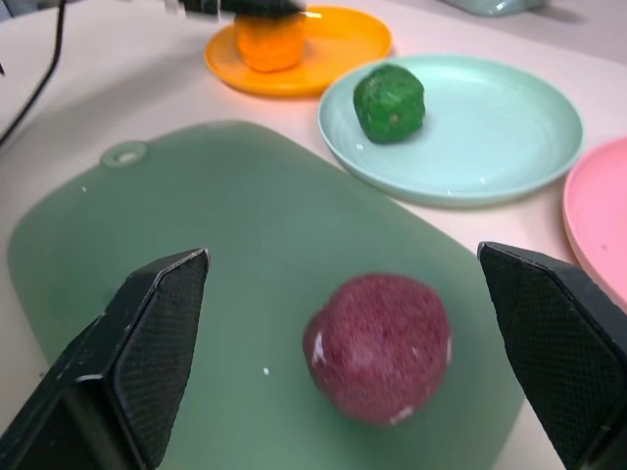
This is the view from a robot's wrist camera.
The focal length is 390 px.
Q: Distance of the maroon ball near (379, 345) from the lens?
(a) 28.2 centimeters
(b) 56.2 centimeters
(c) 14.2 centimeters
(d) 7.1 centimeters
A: (c)
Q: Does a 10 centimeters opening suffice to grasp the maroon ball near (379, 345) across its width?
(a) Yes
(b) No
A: (a)
